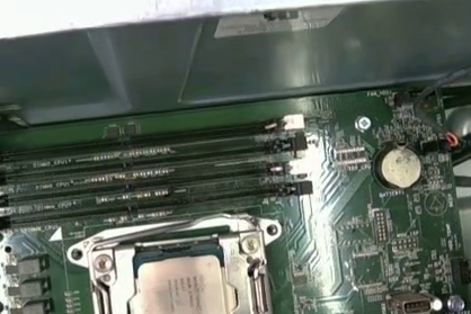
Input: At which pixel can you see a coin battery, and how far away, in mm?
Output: (399,164), 218 mm
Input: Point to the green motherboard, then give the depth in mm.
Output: (357,227), 222 mm
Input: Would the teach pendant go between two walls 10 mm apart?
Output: Not in frame
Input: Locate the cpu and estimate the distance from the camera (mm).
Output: (183,292), 208 mm
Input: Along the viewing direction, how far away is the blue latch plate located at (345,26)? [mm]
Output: Blue latch plate not found
